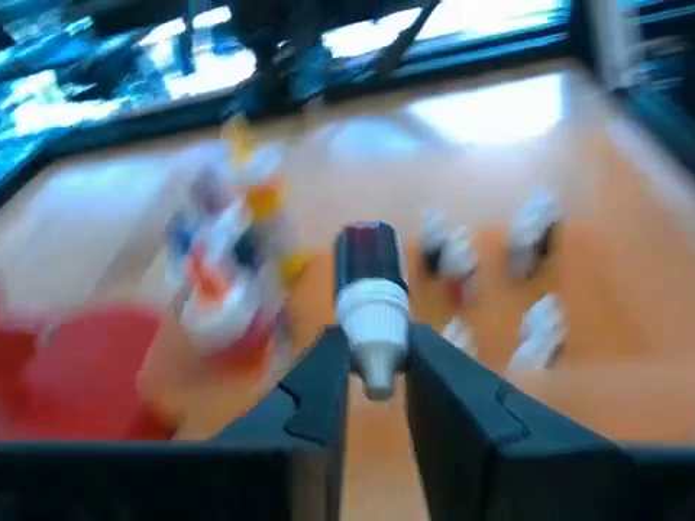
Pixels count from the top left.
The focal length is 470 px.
At what distance from the camera does pixel 23,171 appear, in mm? A rough figure will do. Answer in JSON.
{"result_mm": 636}

i need the depth for the small dark white-capped dropper bottle at 368,297
Use mm. A rough figure will do. Answer in JSON.
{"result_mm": 107}

How far away from the viewer does pixel 504,117 sit, in mm? A rough figure will do. Answer in JSON.
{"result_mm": 480}

Tell me the distance from the viewpoint to pixel 330,371. Use mm. A rough figure will do. Answer in JSON.
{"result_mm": 79}

How far does the camera sit from pixel 507,107, in mm? A rough figure will do. Answer in JSON.
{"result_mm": 496}

How far is pixel 7,418 from where the picture was taken, in mm? A rough figure will do. Answer in JSON.
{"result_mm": 259}

From the viewpoint of this shot, is pixel 530,158 under 800 mm away? Answer in JSON.
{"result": true}

